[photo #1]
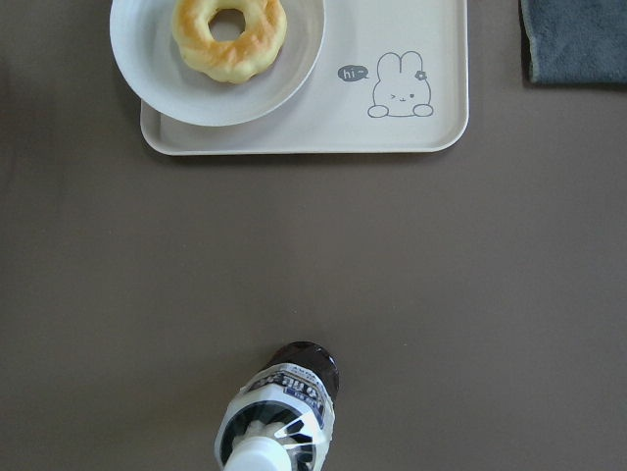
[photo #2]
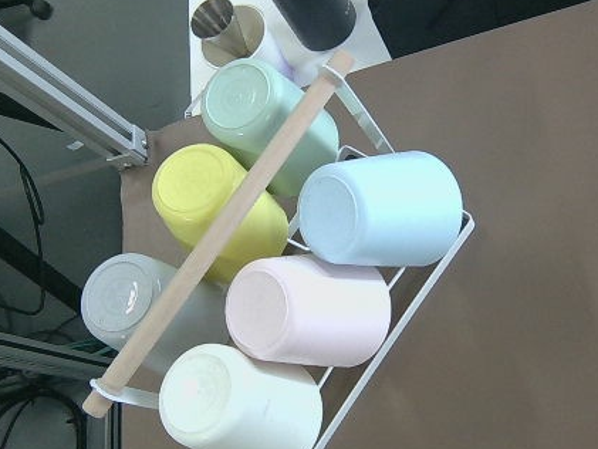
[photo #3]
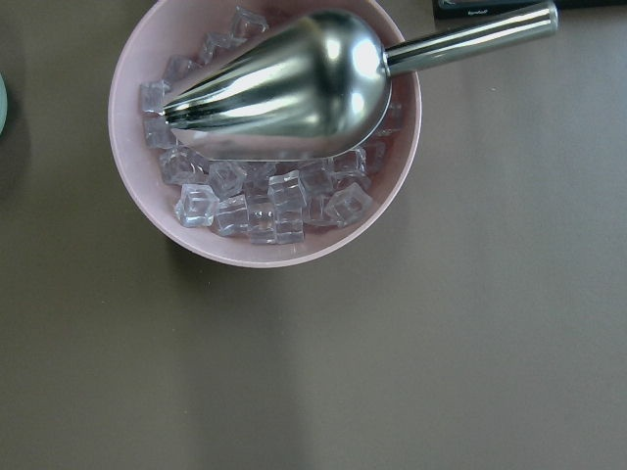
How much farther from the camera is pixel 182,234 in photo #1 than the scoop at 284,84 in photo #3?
15.7 cm.
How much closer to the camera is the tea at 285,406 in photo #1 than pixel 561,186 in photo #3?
13.5 cm.
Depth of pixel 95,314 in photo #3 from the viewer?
~38.5 cm.
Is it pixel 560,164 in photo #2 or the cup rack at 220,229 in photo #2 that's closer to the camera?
The cup rack at 220,229 in photo #2.
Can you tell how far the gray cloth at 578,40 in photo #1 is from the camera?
~40.4 cm.
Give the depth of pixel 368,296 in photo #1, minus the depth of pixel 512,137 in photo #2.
-9.8 cm.
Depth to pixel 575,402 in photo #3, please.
~37.0 cm.
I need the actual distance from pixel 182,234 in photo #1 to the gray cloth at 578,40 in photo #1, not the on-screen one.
~40.3 cm.
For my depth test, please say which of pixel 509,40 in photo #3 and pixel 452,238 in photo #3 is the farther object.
Pixel 452,238 in photo #3.
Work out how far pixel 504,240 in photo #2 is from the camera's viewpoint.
~48.3 cm.
